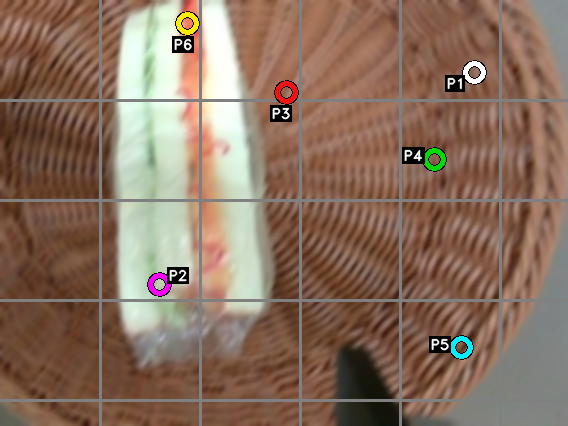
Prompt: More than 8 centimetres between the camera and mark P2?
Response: Yes

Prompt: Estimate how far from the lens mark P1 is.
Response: 27.0 centimetres or so.

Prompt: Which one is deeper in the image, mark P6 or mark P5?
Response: That would be mark P5.

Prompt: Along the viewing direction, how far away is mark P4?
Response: Roughly 30.4 centimetres from the viewpoint.

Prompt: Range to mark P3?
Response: I'd say 28.4 centimetres.

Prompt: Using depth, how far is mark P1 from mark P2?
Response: It's about 17.2 centimetres.

